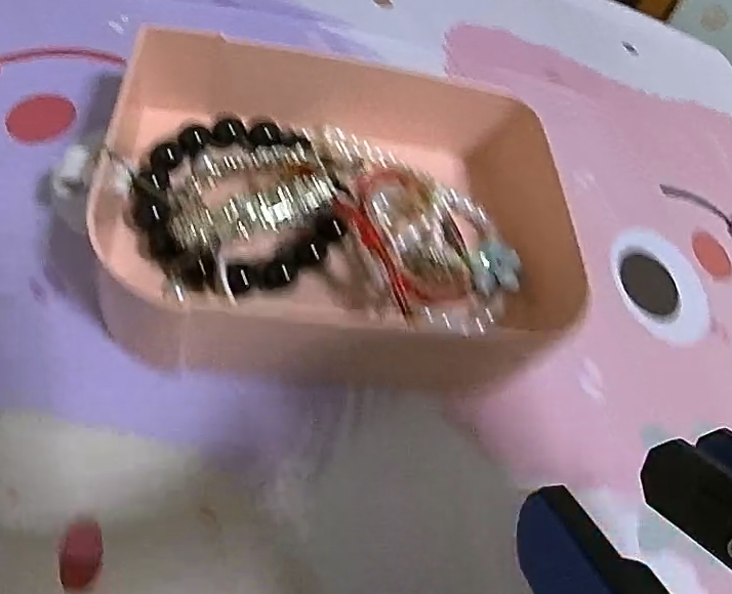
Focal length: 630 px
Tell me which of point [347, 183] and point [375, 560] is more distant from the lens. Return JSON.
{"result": "point [347, 183]"}
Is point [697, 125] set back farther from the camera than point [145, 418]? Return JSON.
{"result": true}
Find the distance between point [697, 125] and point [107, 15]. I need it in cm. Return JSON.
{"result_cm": 40.6}
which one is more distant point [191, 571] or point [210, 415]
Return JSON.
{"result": "point [210, 415]"}
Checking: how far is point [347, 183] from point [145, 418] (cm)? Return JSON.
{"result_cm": 11.1}
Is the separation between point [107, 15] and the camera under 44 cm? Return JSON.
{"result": true}
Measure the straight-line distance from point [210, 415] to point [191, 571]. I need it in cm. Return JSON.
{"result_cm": 5.4}
